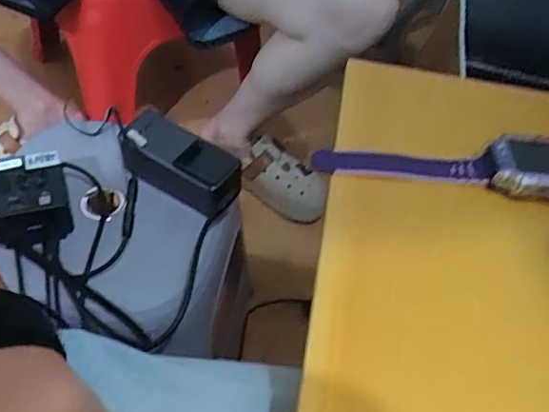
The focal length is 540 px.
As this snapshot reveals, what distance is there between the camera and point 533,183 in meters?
0.335

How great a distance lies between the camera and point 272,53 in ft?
2.645

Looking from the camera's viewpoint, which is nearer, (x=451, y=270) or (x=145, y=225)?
(x=451, y=270)

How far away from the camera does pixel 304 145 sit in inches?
44.16

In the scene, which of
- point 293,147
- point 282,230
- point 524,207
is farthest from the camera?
point 293,147

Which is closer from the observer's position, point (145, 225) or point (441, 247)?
point (441, 247)

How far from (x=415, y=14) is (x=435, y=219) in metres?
1.185

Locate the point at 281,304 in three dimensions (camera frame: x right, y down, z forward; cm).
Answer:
(1.0, 15.3, 83.4)

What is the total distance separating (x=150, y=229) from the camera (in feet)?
1.822

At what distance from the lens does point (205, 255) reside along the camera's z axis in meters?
0.539

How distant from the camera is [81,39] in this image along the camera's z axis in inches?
33.10

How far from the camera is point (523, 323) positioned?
0.956ft

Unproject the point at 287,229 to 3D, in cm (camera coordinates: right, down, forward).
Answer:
(2.4, 4.4, 98.8)

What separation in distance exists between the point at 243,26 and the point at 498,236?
2.092ft

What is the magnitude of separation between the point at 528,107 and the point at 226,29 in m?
0.549

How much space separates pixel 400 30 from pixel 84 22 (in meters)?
0.880

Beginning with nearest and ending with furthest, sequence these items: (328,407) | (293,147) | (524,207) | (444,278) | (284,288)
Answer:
(328,407) → (444,278) → (524,207) → (284,288) → (293,147)

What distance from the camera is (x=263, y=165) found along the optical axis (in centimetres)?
95.9

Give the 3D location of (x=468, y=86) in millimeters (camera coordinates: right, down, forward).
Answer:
(155, -96, 440)

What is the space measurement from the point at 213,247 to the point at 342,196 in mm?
253

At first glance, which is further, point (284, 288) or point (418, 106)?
point (284, 288)

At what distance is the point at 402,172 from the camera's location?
347mm

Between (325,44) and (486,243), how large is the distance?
46.4 centimetres
